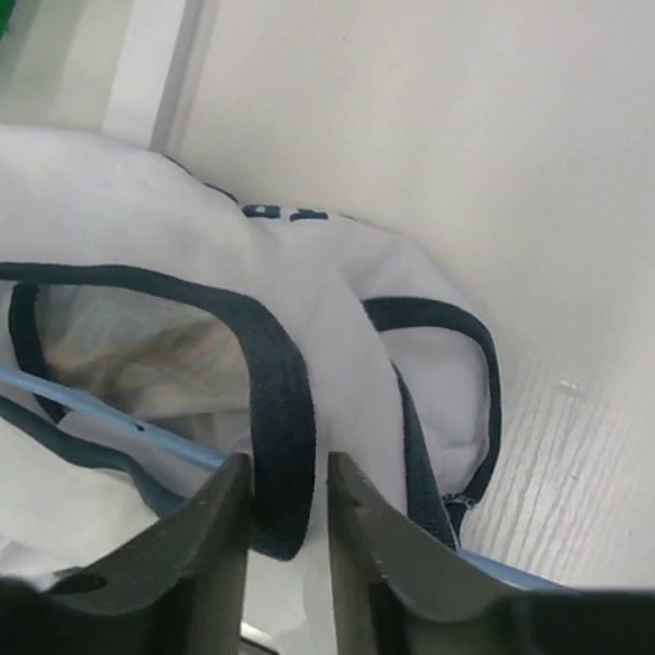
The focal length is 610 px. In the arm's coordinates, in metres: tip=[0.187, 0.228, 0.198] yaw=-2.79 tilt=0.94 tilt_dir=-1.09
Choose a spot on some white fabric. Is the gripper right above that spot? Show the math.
White fabric: pixel (41, 196)
Going straight down, the gripper lands at: (288, 463)
Offset right in the image ≈ -0.157 m
Offset up in the image ≈ 0.124 m
Image right, in the arm's axes = (cos(yaw), sin(yaw)) = (cos(-2.79), sin(-2.79)) = (-0.939, -0.344)
Image up, in the arm's axes = (-sin(yaw), cos(yaw)) = (0.344, -0.939)
Move = offset right * image right + offset up * image up = -0.157 * (-0.939, -0.344) + 0.124 * (0.344, -0.939) = (0.190, -0.062) m
Goal = tip + move = (0.187, 0.228) + (0.190, -0.062) = (0.377, 0.166) m
Distance to move = sqrt(0.190^2 + (-0.062)^2) = 0.200 m
Lined up (within 0.02 m)? 0.200 >= 0.02, so no
